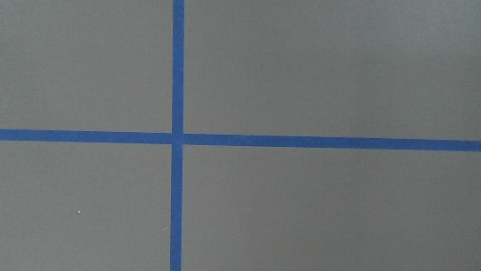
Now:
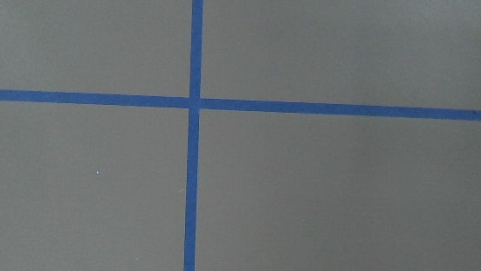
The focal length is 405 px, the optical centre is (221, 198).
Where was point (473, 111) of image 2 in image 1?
[468, 141]
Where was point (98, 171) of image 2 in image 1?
[78, 212]
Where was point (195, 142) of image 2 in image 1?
[179, 180]
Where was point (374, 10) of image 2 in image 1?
[364, 37]
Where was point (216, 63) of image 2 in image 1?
[199, 96]
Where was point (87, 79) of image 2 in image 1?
[65, 115]
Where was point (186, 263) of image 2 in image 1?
out of view
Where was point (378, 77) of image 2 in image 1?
[369, 108]
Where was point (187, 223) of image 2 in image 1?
[172, 263]
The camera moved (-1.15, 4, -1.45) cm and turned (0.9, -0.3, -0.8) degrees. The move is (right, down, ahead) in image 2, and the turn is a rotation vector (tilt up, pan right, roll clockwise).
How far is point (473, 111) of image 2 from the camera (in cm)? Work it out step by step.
Same point in image 1: (468, 141)
Lens distortion: small
With the camera's turn undone = (468, 141) rotated by (-0.9, 0.3, 0.8) degrees = (471, 151)
Disparity in y = 151 - 111 = 40 px
Pixels from centre = 151 - 198 = -47 px
Depth = (focal length * move down - pixels from centre * move ahead) / disparity = (405 * 4 - (-47) * (-1.45)) / 40 = (1620 - 68.15) / 40 = 1551.85 / 40 = 38.8 cm
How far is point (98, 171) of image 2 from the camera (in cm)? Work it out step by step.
Same point in image 1: (78, 212)
Lens distortion: small
With the camera's turn undone = (78, 212) rotated by (-0.9, 0.3, 0.8) degrees = (80, 216)
Disparity in y = 216 - 171 = 45 px
Pixels from centre = 216 - 198 = 18 px
Depth = (focal length * move down - pixels from centre * move ahead) / disparity = (405 * 4 - 18 * (-1.45)) / 45 = (1620 - (-26.1)) / 45 = 1646.1 / 45 = 36.6 cm
